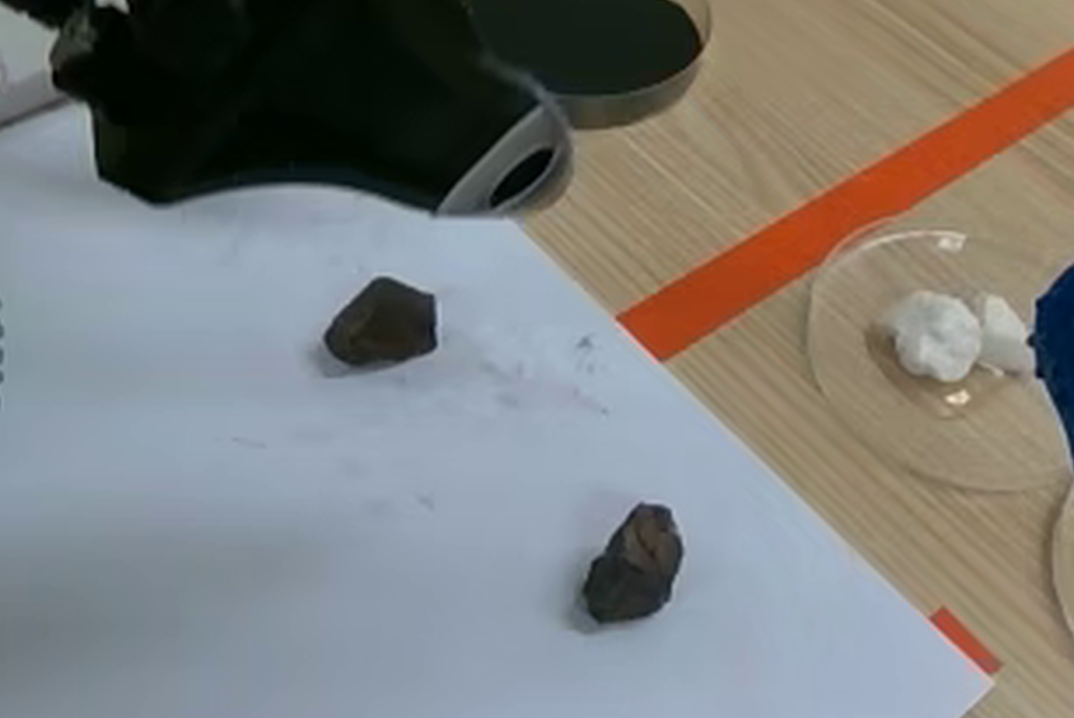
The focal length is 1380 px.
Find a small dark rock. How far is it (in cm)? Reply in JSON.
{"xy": [634, 579], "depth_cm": 31.2}
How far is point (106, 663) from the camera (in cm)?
30.1
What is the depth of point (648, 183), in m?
0.422
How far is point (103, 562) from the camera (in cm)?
31.8
